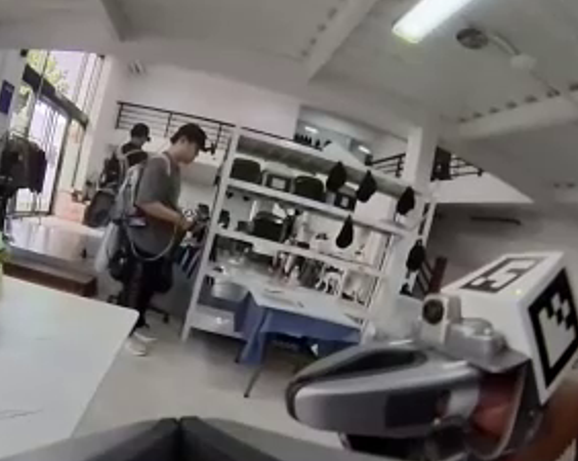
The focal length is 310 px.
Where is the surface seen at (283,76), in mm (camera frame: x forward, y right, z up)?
(3181, 19, 1578)

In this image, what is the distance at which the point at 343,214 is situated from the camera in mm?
2902

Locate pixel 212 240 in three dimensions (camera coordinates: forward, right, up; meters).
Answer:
(2.601, -0.642, -0.082)

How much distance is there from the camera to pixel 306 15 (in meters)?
2.477

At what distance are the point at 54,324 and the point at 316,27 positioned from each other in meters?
3.001

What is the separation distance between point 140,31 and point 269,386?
356.9cm

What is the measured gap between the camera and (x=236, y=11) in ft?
8.197

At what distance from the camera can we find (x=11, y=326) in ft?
1.521

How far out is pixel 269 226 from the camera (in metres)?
2.819

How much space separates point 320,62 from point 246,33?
0.753 meters

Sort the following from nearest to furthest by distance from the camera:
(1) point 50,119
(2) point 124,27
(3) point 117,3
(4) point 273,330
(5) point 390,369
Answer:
(5) point 390,369 → (4) point 273,330 → (3) point 117,3 → (2) point 124,27 → (1) point 50,119

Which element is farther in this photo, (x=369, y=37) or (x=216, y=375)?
(x=369, y=37)

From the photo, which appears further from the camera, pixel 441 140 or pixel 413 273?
pixel 441 140

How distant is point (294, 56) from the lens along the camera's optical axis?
10.340 ft

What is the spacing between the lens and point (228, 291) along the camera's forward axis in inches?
131.29

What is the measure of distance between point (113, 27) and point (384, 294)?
148.02 inches

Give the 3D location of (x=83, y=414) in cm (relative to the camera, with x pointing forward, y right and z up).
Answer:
(34.1, -29.2, -28.3)

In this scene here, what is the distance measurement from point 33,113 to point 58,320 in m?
4.734

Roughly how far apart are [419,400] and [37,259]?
364.3 cm

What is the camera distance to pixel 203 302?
3.249 m

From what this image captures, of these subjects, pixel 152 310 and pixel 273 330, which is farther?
pixel 152 310

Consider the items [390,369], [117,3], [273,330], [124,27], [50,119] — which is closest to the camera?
[390,369]

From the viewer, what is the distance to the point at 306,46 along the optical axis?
9.672 feet
